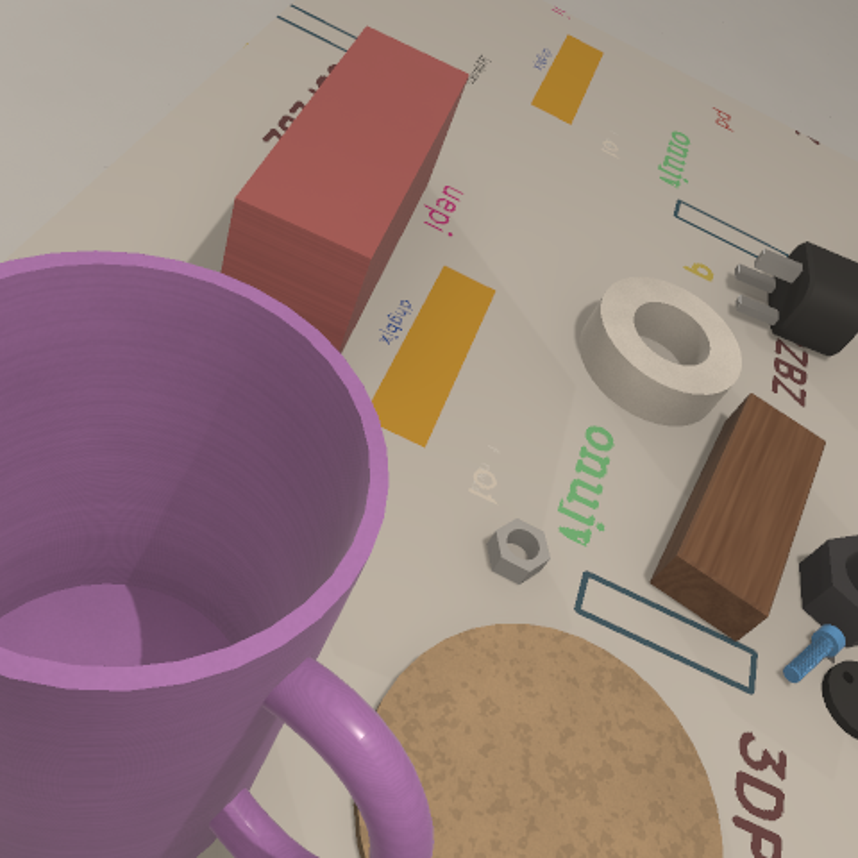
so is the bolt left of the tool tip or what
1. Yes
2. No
2
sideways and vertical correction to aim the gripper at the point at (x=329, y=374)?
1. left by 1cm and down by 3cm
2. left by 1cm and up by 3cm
2
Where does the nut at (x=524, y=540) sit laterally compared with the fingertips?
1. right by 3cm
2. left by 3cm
1
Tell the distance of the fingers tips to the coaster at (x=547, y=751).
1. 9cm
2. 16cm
2
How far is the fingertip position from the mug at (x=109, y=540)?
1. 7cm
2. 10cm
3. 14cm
3
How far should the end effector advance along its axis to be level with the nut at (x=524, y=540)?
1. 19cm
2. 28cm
1
